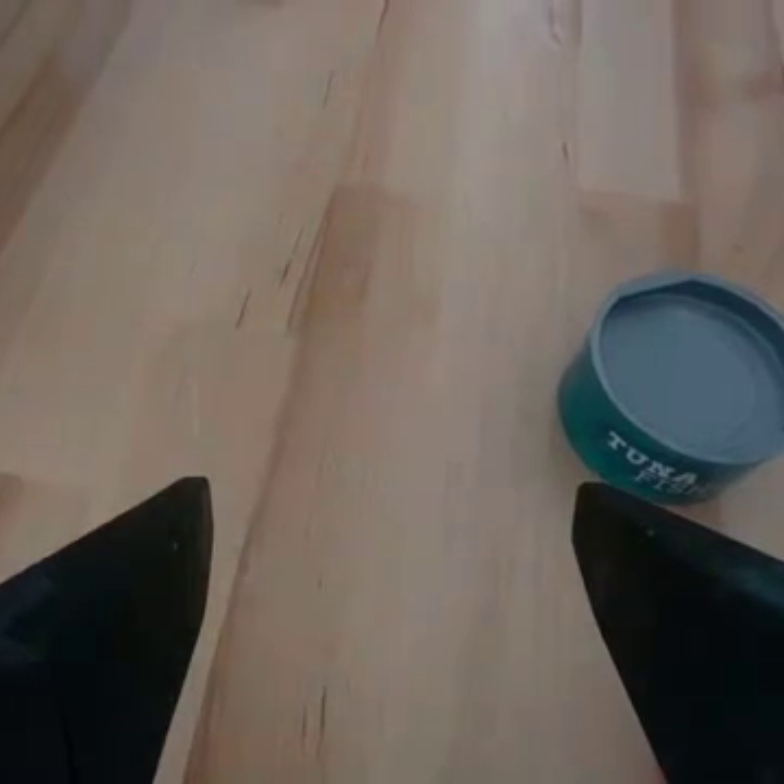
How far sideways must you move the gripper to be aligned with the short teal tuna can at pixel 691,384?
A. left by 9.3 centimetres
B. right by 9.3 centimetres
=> B
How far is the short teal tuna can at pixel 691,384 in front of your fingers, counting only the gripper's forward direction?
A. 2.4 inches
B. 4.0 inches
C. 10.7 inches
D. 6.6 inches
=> B
